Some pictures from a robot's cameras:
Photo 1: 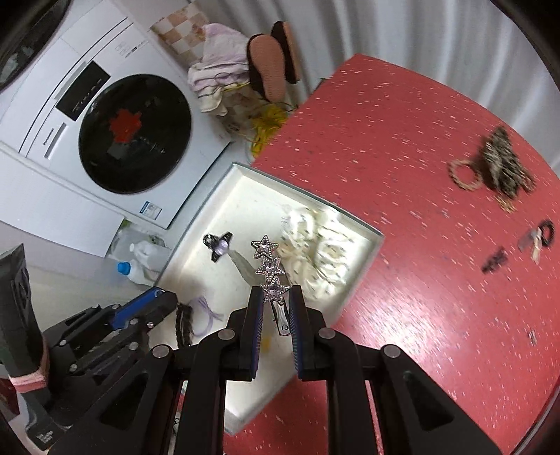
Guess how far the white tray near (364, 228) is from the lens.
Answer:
0.208 m
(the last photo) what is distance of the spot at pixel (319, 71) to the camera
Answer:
0.646 m
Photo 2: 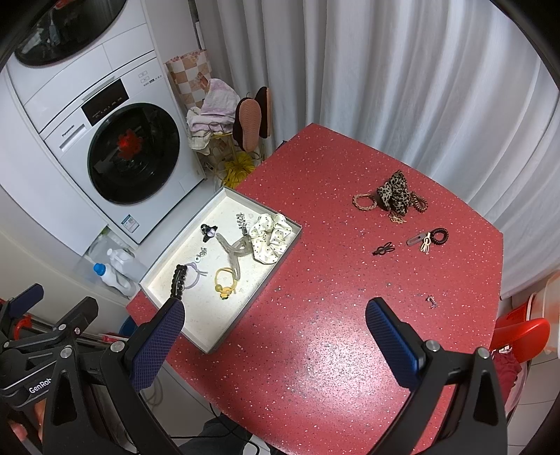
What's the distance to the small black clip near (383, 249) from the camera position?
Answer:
0.412 m
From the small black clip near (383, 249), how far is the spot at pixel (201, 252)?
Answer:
0.385 m
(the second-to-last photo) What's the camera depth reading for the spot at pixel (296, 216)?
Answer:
0.203 m
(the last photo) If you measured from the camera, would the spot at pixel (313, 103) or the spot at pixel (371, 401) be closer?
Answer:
the spot at pixel (371, 401)
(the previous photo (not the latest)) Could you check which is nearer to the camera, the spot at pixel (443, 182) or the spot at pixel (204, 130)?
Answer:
the spot at pixel (443, 182)
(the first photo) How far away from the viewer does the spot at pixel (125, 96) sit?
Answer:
0.495 m
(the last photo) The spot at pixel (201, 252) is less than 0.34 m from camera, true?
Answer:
no
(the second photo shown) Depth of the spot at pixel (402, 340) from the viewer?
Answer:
0.068 m
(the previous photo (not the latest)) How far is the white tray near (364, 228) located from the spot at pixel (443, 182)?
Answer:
0.147 m
